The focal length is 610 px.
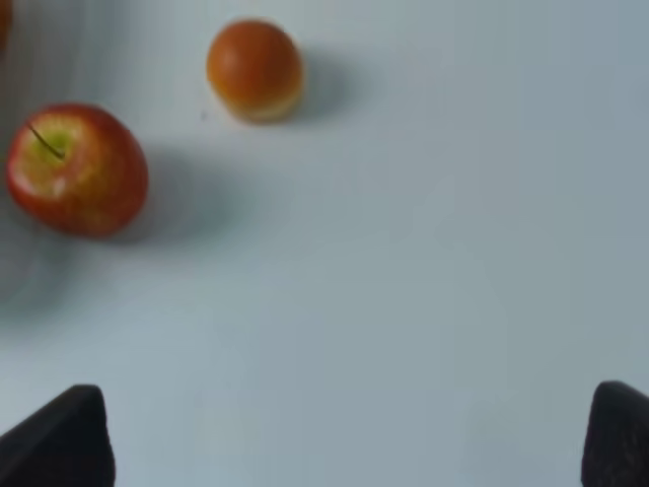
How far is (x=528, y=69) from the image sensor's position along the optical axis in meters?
0.46

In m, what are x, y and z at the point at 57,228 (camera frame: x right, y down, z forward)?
(-0.162, -0.012, 0.377)

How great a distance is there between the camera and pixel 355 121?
0.44 m

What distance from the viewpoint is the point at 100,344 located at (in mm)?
393

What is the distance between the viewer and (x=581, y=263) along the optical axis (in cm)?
40.4

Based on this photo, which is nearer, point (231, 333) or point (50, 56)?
point (231, 333)

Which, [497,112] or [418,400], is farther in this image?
[497,112]

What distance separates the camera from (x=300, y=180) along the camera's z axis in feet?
1.41

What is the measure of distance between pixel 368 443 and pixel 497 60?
0.29 metres

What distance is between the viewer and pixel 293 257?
41.0cm

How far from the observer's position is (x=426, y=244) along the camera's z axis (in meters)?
0.41

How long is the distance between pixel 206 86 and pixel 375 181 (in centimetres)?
14.7

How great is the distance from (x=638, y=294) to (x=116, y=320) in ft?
1.10

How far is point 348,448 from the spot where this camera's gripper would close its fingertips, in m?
0.26

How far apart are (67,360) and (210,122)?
0.19 m

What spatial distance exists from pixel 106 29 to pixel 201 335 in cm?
25.4

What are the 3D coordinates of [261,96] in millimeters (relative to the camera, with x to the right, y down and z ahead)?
(-41, -101, 410)

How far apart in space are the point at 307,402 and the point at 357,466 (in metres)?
0.05

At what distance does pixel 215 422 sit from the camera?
1.231 ft

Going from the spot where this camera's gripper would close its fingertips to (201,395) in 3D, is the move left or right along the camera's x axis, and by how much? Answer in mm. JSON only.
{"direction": "left", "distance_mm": 80}

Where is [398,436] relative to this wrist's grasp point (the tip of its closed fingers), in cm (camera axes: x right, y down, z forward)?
(4.1, 8.3, 25.0)

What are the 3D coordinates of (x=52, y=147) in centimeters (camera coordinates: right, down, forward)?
(-16.0, -5.9, 36.5)

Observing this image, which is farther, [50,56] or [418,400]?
[50,56]

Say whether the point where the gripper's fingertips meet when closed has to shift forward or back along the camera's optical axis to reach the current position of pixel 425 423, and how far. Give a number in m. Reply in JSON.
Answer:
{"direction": "forward", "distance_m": 0.252}

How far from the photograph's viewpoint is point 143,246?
1.364 feet
